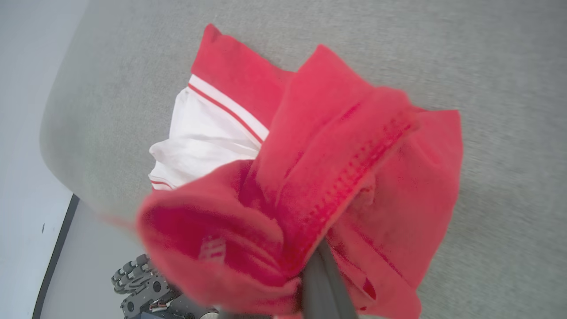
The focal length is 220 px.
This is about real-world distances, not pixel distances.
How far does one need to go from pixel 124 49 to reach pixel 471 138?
44.0 cm

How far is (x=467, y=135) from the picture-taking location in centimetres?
15.9

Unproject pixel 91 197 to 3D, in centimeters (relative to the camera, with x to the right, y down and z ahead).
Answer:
(-28.3, 5.9, 31.4)

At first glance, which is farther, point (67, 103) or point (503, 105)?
point (67, 103)

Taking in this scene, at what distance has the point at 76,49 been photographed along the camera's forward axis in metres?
0.398

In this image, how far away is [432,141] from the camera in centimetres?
15.0

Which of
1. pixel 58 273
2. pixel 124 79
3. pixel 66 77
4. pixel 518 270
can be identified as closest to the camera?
pixel 518 270

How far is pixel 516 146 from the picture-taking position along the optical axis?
14.8 cm

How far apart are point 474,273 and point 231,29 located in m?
0.319

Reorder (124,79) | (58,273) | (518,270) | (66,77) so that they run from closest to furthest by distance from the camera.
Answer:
(518,270), (124,79), (66,77), (58,273)

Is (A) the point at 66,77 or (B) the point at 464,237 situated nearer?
(B) the point at 464,237

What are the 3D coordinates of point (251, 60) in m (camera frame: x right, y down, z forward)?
(-0.029, -0.092, 0.204)

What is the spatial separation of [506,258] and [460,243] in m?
0.029

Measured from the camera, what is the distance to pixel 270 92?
0.196 m

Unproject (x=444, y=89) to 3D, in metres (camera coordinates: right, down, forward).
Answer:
(0.128, -0.055, 0.169)

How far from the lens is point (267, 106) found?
193 mm

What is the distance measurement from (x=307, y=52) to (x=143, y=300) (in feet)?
2.133

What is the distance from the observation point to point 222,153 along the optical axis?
0.188 m

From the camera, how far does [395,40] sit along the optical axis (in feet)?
0.620

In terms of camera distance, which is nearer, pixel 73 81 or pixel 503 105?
pixel 503 105

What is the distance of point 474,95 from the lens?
0.532 feet

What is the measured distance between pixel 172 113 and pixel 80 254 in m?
1.096

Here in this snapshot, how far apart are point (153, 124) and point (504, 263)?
357mm
